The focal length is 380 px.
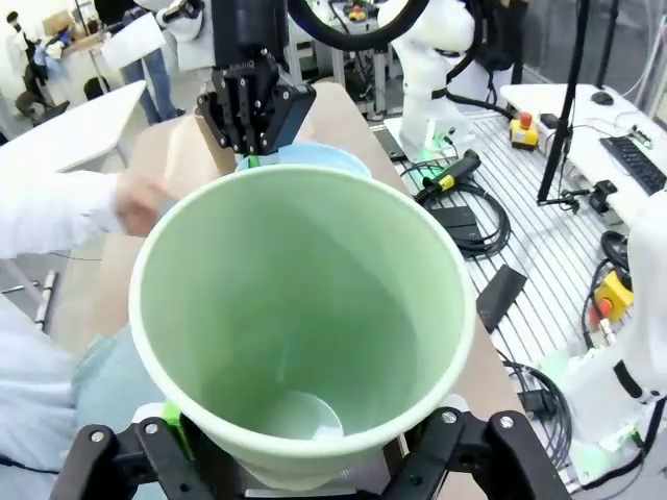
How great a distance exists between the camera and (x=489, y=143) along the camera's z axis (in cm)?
98.3

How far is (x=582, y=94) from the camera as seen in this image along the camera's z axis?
1.05 metres

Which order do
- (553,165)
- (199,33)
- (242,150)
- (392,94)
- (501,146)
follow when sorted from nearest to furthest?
(199,33) < (242,150) < (553,165) < (501,146) < (392,94)

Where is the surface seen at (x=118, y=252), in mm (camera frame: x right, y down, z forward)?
(-396, -11, 648)

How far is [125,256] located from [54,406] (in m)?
0.32

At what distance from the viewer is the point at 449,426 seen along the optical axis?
9.3 cm

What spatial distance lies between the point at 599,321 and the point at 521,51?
7.627 ft

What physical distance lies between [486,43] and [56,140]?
8.042 feet

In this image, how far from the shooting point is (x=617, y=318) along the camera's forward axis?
1.797 ft

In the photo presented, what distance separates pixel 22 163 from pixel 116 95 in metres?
0.48

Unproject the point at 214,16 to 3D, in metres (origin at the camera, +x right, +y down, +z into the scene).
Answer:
(-0.079, -0.172, 0.222)

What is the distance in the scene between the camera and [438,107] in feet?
2.94

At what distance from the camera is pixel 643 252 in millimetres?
284

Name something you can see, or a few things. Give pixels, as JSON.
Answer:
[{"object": "pale green cup", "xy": [297, 314]}]

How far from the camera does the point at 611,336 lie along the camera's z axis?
0.50m

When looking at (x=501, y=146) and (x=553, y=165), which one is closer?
(x=553, y=165)

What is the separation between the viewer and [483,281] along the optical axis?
696 millimetres

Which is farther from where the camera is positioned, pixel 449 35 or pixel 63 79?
pixel 63 79
